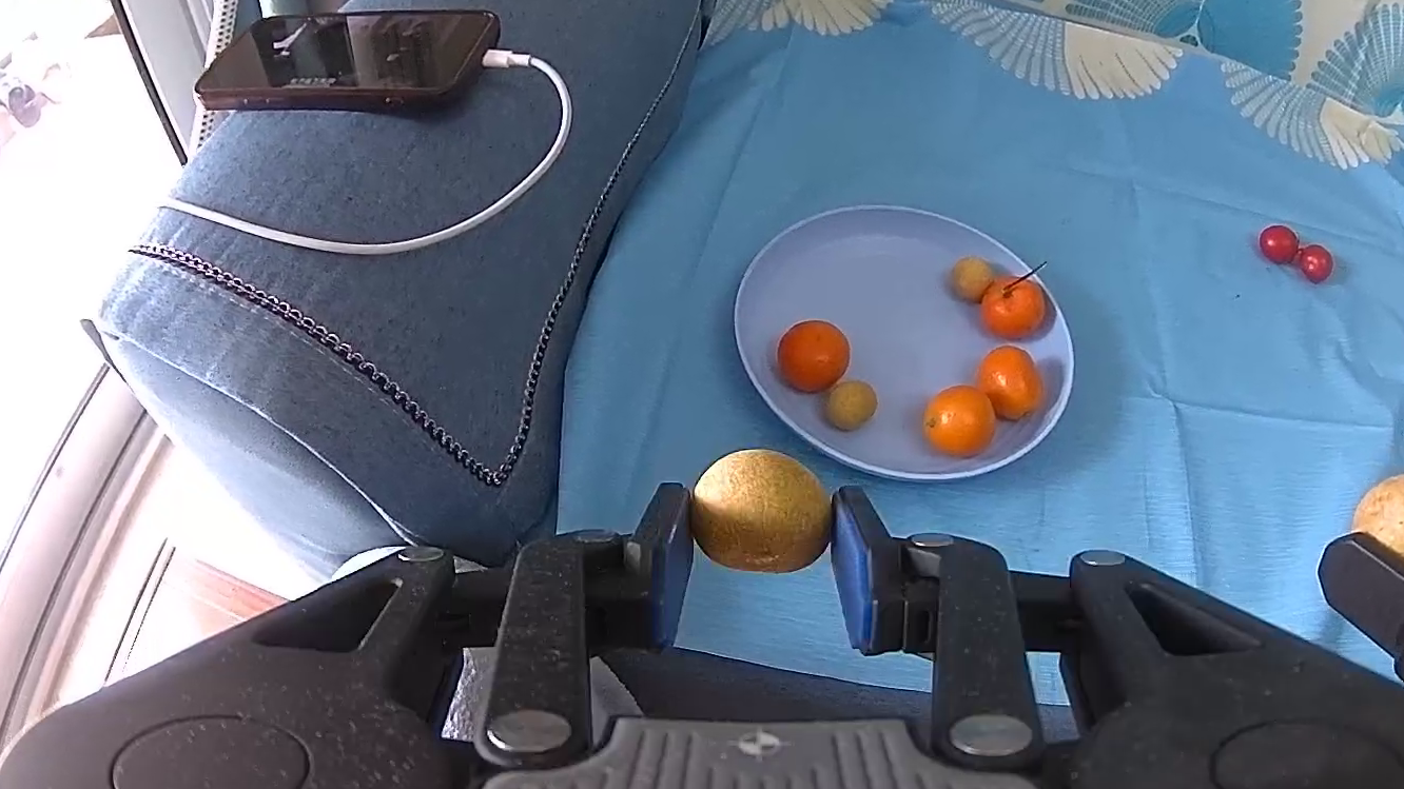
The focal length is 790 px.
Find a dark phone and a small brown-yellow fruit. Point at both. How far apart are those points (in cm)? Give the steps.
Dark phone: pixel (392, 59), depth ≈ 33.8 cm
Small brown-yellow fruit: pixel (761, 511), depth ≈ 13.1 cm
Gap in the image plane ≈ 24.2 cm
Depth gap = 33.8 - 13.1 = 20.7 cm
Straight-line distance = √(gap in the image plane² + depth gap²) = √(24.2² + 20.7²) = 31.8 cm
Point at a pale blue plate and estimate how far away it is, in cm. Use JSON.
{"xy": [866, 269], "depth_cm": 49.0}
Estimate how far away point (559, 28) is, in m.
0.42
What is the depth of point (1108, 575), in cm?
9.0
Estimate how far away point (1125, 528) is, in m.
0.39
